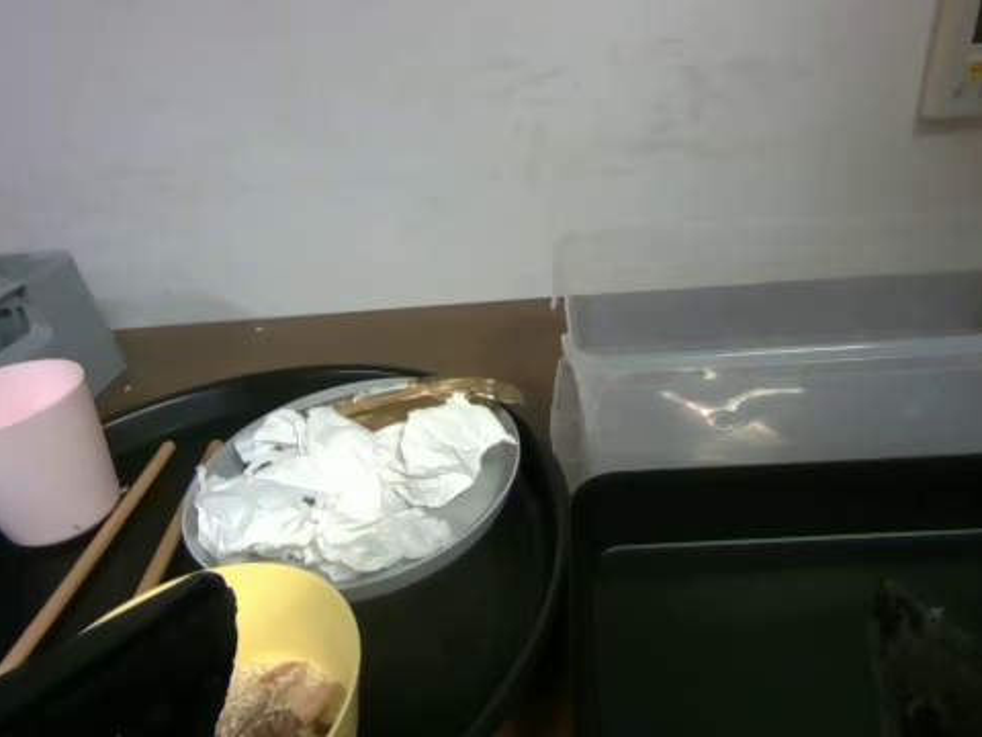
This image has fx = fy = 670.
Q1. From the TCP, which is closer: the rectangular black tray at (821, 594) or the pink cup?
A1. the rectangular black tray

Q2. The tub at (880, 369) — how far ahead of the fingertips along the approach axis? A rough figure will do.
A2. roughly 199 millimetres

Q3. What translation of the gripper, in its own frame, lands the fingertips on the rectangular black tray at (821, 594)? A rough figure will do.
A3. right: 124 millimetres; down: 148 millimetres; forward: 160 millimetres

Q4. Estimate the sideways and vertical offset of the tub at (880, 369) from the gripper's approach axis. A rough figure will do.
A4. right: 148 millimetres; down: 53 millimetres

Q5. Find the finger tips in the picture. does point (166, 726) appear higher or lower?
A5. lower

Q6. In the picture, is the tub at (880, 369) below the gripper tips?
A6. no

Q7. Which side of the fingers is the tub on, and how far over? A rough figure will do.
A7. right: 148 millimetres

